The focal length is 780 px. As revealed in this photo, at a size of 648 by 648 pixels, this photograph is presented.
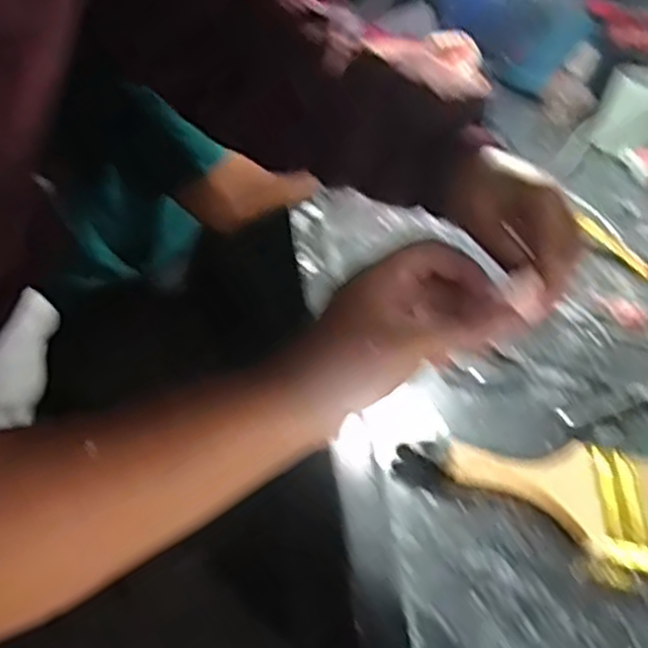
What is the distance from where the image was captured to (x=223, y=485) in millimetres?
448

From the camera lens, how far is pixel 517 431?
2.109 ft

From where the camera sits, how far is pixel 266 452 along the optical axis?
1.483 ft

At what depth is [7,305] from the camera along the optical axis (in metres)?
0.661

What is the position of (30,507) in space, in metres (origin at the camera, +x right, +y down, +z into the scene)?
(-0.152, 0.095, 0.390)

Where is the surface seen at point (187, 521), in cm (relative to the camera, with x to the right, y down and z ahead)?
(-7.9, 11.4, 44.3)

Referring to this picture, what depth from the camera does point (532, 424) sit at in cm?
64.7

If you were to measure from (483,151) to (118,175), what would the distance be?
476mm

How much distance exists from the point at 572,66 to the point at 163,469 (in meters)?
0.980

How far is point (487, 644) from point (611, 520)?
13.6 centimetres

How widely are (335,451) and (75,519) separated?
0.212 metres

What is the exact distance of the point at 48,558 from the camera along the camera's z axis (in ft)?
1.321

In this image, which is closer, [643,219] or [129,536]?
[129,536]

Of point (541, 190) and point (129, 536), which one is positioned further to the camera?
point (541, 190)

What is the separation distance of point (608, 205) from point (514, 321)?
691mm

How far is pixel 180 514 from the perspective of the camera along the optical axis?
440 mm

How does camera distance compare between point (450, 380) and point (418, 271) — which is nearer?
point (418, 271)

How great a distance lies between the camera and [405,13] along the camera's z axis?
1.422 m

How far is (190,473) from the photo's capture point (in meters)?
0.436

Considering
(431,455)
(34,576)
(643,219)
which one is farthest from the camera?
(643,219)

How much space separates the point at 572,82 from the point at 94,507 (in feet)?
3.331

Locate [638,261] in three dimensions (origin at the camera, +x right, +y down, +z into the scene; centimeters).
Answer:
(34.3, -6.9, 88.8)

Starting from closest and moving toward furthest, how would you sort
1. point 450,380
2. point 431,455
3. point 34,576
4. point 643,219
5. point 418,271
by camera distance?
point 34,576, point 418,271, point 431,455, point 450,380, point 643,219
